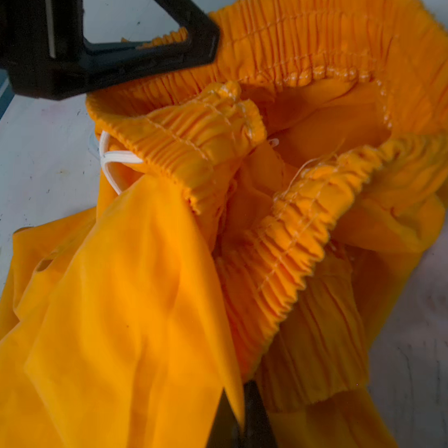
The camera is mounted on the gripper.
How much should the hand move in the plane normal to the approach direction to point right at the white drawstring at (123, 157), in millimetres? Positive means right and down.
-50, -59
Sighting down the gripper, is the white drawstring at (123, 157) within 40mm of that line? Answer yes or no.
No
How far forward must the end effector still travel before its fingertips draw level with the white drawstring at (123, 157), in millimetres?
69
